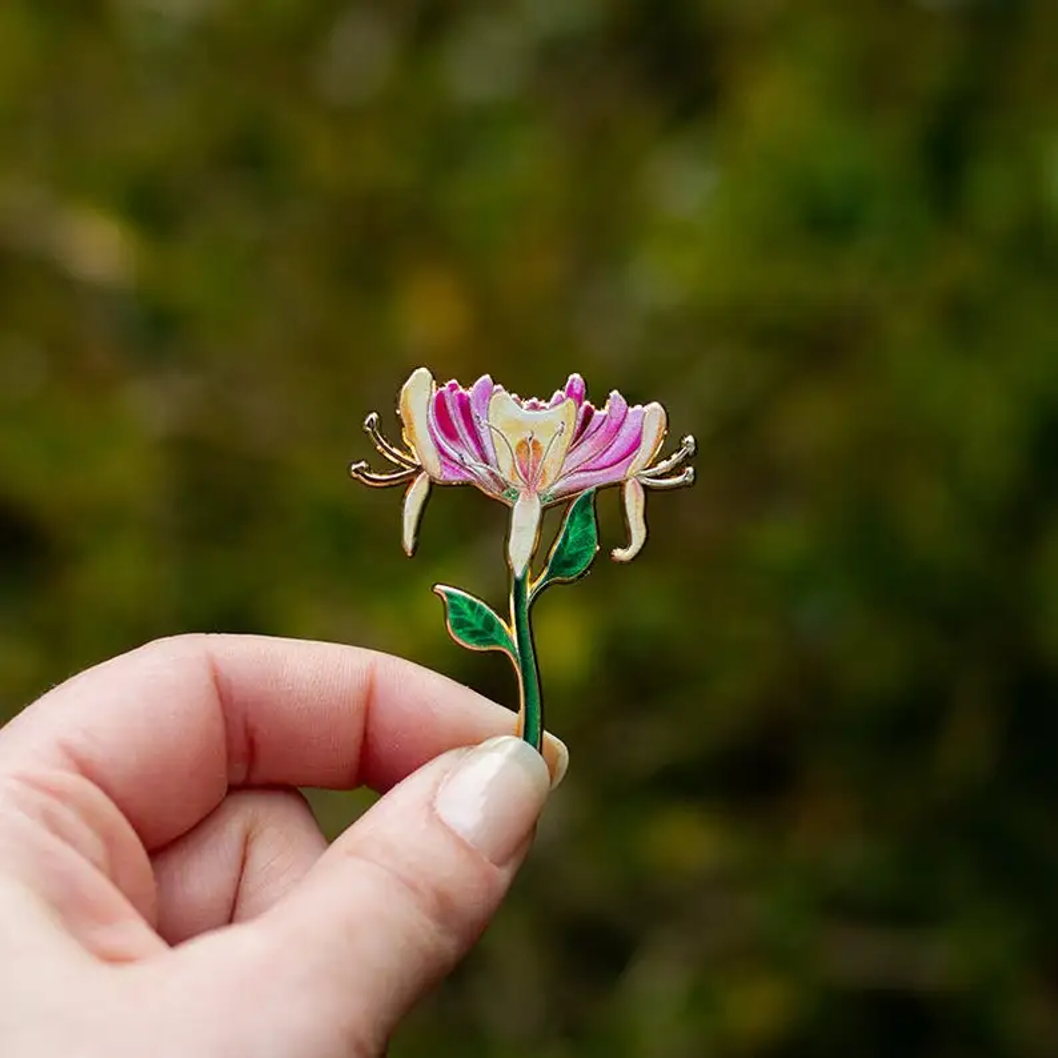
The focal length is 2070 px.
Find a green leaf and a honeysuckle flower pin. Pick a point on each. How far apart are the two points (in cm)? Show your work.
Green leaf: pixel (573, 544), depth ≈ 26.1 cm
Honeysuckle flower pin: pixel (528, 485), depth ≈ 25.6 cm
Offset across the image ≈ 0.9 cm
Depth offset = 26.1 − 25.6 = 0.5 cm
Straight-line distance = √(offset across the image² + depth offset²) = √(0.9² + 0.5²) = 1.0 cm
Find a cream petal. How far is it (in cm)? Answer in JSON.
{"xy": [420, 420], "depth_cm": 25.4}
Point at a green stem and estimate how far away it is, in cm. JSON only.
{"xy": [527, 664], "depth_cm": 25.8}
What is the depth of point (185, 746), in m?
0.261
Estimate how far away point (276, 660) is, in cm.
27.4
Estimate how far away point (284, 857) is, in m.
0.272
